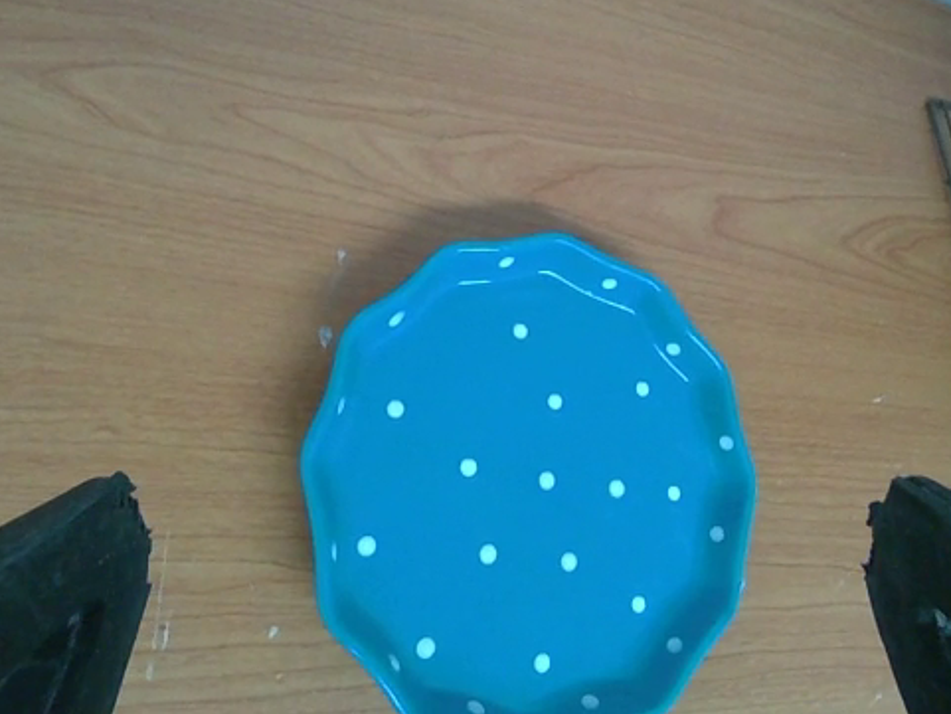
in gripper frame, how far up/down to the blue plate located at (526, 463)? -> 143 millimeters down
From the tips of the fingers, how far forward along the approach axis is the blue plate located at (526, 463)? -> 178 millimeters
